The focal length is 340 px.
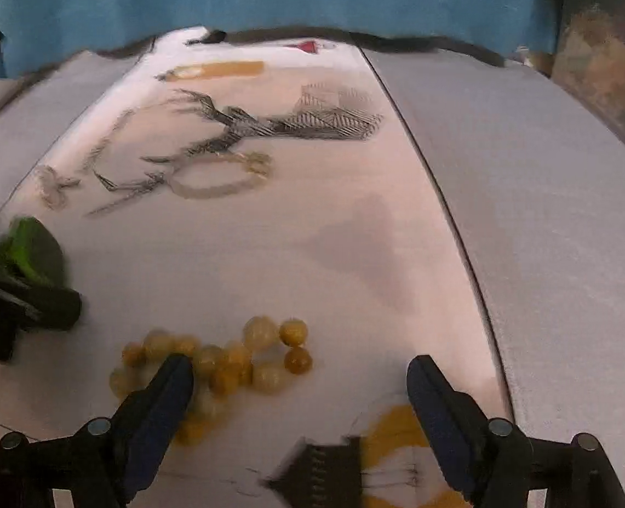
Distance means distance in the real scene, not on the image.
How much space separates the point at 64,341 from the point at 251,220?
113 mm

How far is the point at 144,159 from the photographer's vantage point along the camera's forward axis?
0.21m

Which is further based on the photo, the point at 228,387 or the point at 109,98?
the point at 109,98

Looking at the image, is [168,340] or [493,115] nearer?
[168,340]

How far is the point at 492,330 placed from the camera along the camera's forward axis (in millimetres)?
135

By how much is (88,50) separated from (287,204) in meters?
0.57

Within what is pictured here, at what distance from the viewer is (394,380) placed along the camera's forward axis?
0.396 ft

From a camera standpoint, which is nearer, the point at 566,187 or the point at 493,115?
the point at 566,187

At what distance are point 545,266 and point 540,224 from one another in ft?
0.12

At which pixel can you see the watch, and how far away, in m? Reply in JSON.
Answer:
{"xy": [29, 250], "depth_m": 0.113}

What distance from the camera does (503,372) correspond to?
0.12m

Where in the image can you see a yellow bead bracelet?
[243,360]

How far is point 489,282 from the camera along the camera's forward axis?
152 mm

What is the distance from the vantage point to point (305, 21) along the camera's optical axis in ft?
1.28

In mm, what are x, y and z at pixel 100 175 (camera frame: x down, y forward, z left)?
(-58, 203, 151)

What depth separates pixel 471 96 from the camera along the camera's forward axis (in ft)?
1.04

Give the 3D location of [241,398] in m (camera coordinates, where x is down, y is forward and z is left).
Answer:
(0.053, 0.114, 0.026)

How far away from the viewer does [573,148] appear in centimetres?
26.4

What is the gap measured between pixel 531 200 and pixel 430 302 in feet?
0.42
